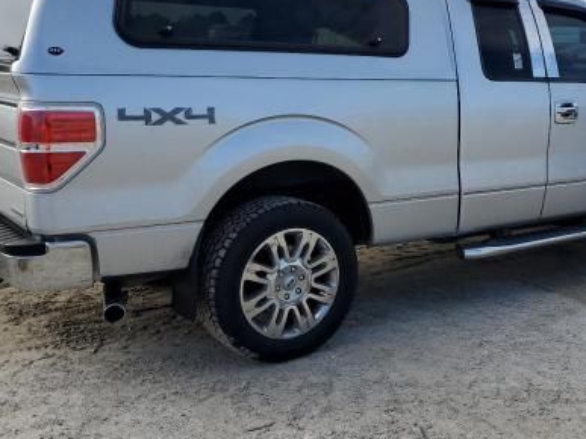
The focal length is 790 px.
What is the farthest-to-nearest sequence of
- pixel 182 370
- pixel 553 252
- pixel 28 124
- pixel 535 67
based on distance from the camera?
pixel 553 252 → pixel 535 67 → pixel 182 370 → pixel 28 124

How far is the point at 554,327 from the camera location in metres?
4.41

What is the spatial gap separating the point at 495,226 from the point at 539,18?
1347mm

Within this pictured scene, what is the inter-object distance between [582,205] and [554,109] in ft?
2.44

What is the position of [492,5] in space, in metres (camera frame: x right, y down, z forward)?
(1.20, -1.29, 4.65)

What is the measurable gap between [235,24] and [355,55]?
670 mm

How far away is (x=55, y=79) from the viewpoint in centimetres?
331

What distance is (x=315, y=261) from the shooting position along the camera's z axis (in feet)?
13.2

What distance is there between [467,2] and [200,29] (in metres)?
1.70

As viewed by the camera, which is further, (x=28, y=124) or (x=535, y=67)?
(x=535, y=67)

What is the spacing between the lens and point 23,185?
3428mm

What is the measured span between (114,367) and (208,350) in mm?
480

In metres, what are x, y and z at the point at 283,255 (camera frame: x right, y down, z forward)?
(-0.04, 0.17, 3.90)

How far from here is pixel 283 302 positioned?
3931mm

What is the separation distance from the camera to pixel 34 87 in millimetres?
3270

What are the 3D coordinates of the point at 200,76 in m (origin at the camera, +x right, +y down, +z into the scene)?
(-0.41, -0.64, 3.58)

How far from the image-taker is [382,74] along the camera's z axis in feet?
13.5

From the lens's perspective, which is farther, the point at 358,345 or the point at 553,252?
the point at 553,252

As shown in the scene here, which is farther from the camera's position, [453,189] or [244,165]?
[453,189]

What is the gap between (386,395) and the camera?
142 inches

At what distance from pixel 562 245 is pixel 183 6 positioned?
396 centimetres

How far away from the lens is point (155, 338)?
4.38m

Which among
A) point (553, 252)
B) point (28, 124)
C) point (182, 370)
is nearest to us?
point (28, 124)
